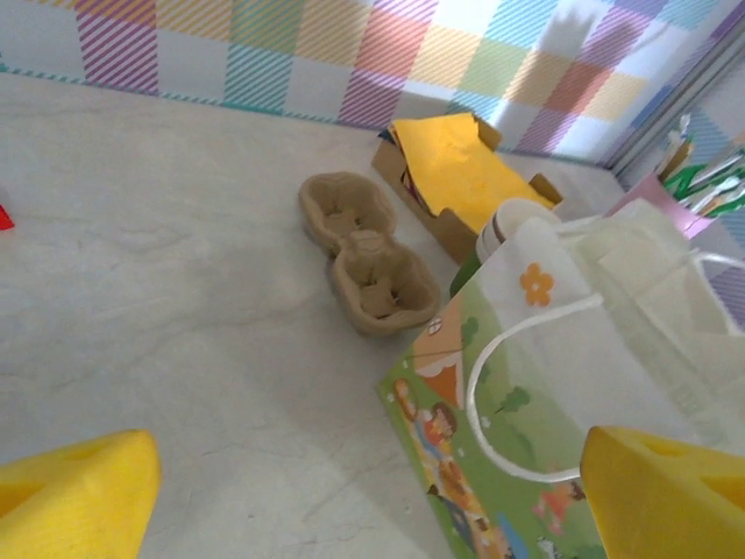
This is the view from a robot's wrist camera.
Find: distance between gripper tips and the pulp cup carrier at x=367, y=252.
Roughly 0.409 meters.
